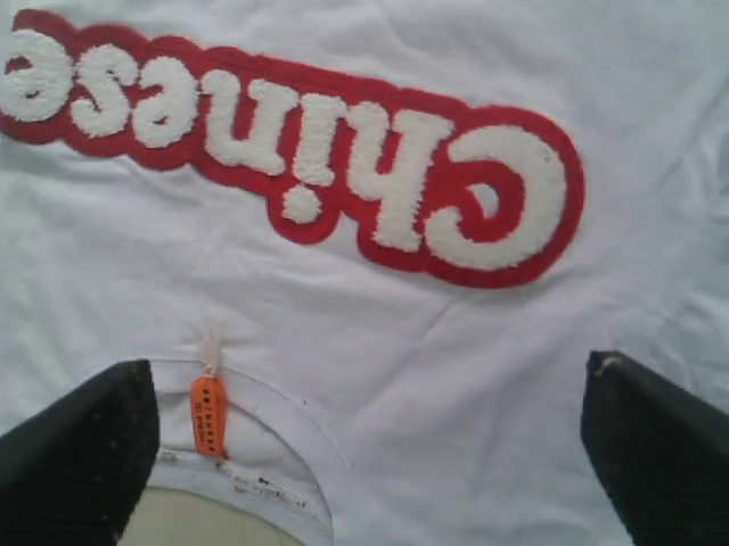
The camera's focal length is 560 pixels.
The picture puts the red logo near (308, 143) at a depth of 28 centimeters.
The depth at the ribbed collar near (292, 421) is 30 centimeters.
The direct distance between the ribbed collar near (292, 421) and the spot at pixel (117, 63) works out to 21 centimeters.
The distance from the red logo near (308, 143) to the orange neck tag near (207, 416) is 15 centimeters.
The depth at the spot at pixel (374, 64) is 27 centimeters.
